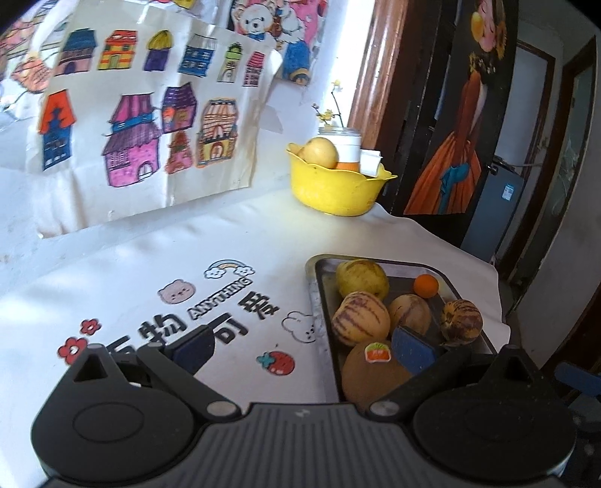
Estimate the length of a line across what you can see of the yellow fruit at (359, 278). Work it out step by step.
Actual span ≈ 5.6 cm
Opposite edges: (336, 277), (388, 280)
Span in the image = √((388 - 336)² + (280 - 277)²) = 52 px
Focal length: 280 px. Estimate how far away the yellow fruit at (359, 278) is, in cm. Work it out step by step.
Distance = focal length × actual span / span in the image = 280 × 5.6 / 52 = 30.2 cm
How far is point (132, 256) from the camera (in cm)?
29.0
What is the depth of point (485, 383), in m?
0.059
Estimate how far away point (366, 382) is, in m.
0.171
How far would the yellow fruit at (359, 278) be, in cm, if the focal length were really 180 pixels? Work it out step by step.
Distance = focal length × actual span / span in the image = 180 × 5.6 / 52 = 19.4 cm
